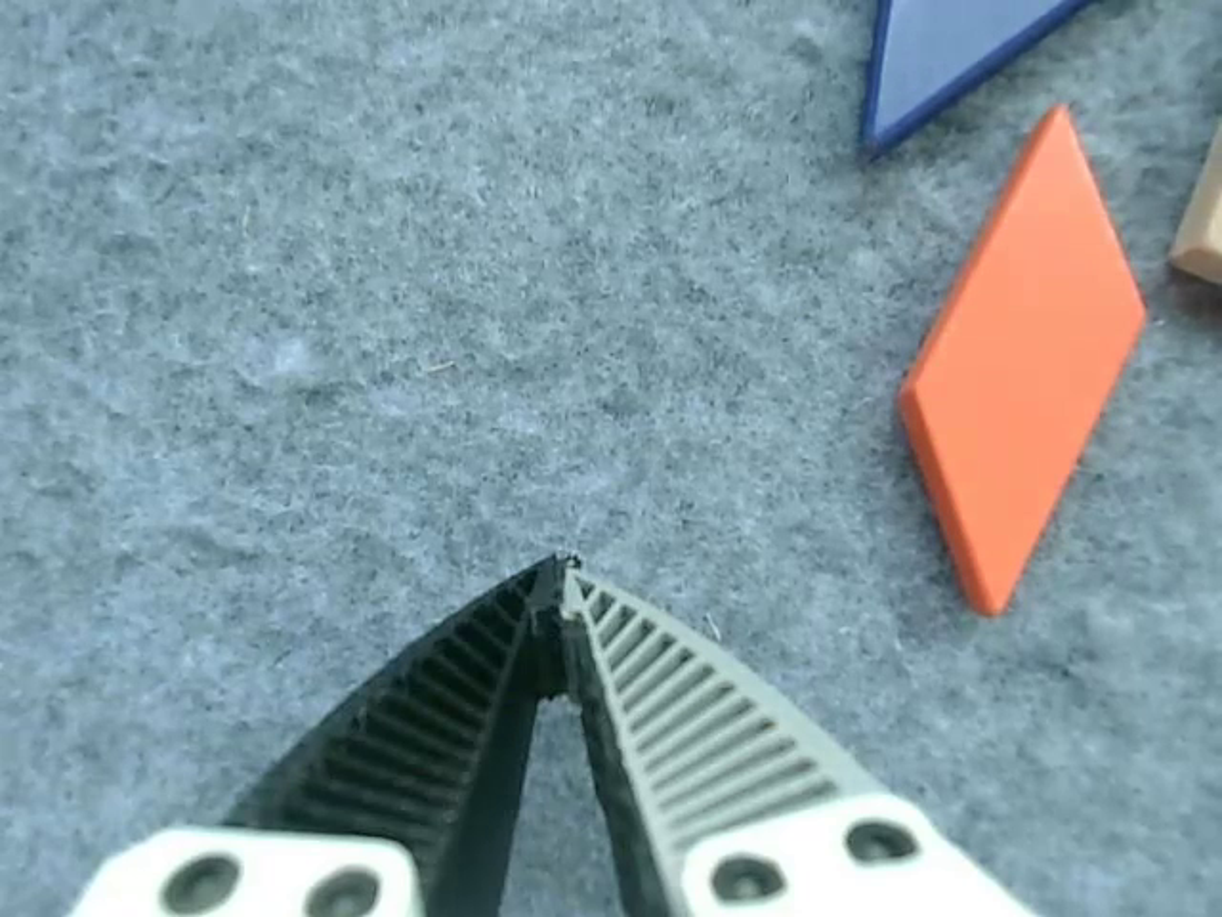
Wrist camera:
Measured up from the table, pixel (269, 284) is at 0.0 cm.
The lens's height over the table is 13.3 cm.
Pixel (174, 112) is 0.0 cm above the table.
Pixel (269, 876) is 6.3 cm above the table.
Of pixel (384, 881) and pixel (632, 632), pixel (632, 632) is lower.
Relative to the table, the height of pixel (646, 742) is 4.3 cm.
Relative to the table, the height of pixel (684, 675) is 3.4 cm.
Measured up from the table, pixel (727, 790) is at 4.9 cm.
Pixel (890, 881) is 6.1 cm above the table.
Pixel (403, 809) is 5.0 cm above the table.
